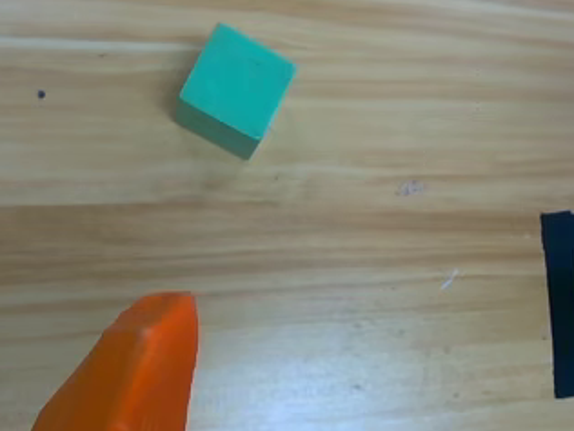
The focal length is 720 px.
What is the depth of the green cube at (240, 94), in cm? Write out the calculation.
Physical size ≈ 4.1 cm
Edge pixels: (191, 67), (275, 114)
Apparent size = √((275 − 191)² + (114 − 67)²) = 96 px
Depth = focal length × physical size / apparent size = 720 × 4.1 / 96 = 30.7 cm
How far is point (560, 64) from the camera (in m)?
0.411
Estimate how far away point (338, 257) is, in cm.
36.5
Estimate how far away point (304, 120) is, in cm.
36.4
